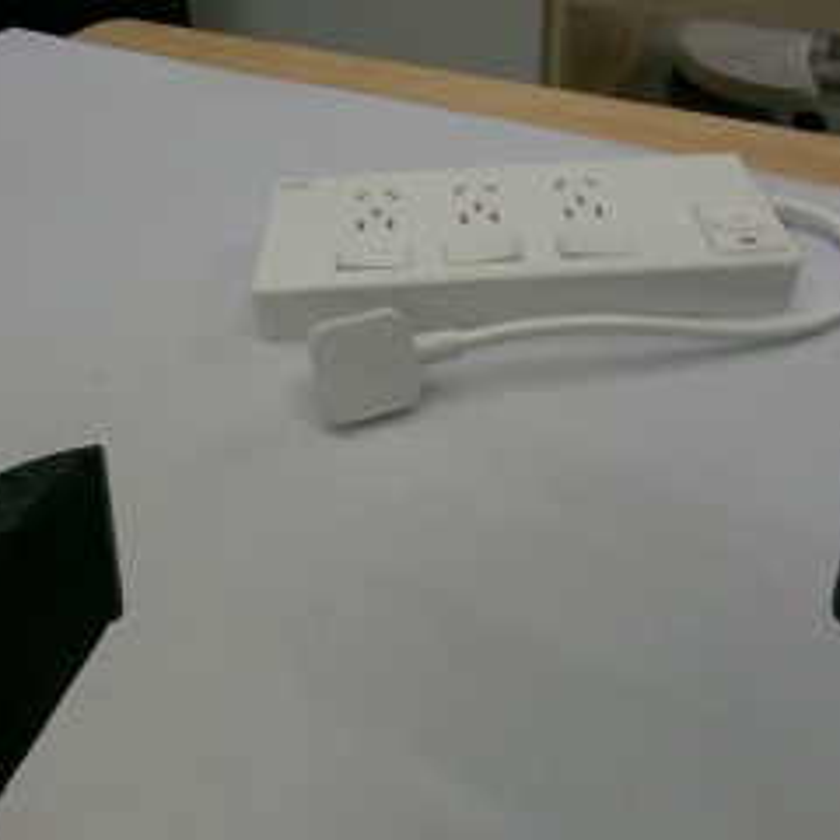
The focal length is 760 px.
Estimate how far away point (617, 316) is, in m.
0.278
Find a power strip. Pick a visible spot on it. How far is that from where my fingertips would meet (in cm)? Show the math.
Where the fingertips would meet: at (464, 463), depth: about 11.2 cm
Power strip: at (645, 236), depth: about 30.4 cm
Forward = object depth - fingertip depth = 30.4 - 11.2 = 19.2 cm
Right of the fingertips: about 8.8 cm
Down from the fingertips: about -8.0 cm
Straight-line distance = sqrt(forward^2 + right^2 + down^2) = sqrt(19.2^2 + 8.8^2 + (-8.0)^2) = 22.6 cm
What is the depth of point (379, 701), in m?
0.204
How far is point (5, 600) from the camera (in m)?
0.071
